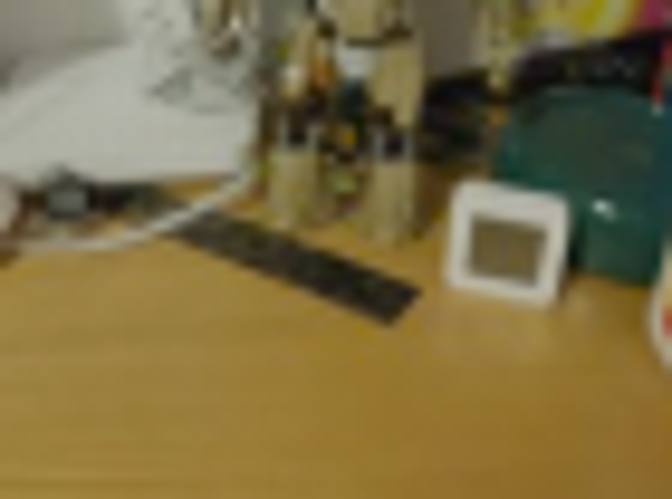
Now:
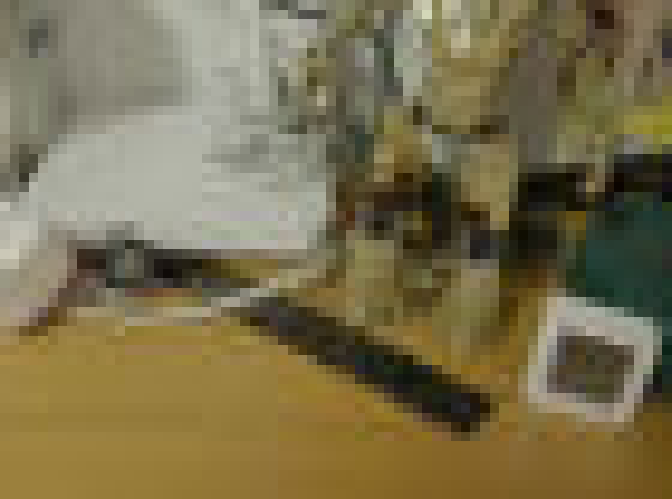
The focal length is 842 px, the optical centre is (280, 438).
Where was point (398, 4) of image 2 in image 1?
out of view
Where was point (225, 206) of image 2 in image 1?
[159, 137]
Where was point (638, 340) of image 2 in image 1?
[549, 218]
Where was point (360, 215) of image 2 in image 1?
[278, 130]
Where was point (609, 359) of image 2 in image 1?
[522, 239]
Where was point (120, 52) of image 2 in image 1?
[54, 6]
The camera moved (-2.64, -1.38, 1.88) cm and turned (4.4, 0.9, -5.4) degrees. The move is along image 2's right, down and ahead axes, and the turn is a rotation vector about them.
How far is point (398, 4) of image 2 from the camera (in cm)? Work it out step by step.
Same point in image 1: out of view, so can't triangulate
Depth: about 31.7 cm
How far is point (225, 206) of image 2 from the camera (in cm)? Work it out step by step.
Same point in image 1: (159, 137)
Lens distortion: too large to triangulate
Depth: about 36.5 cm
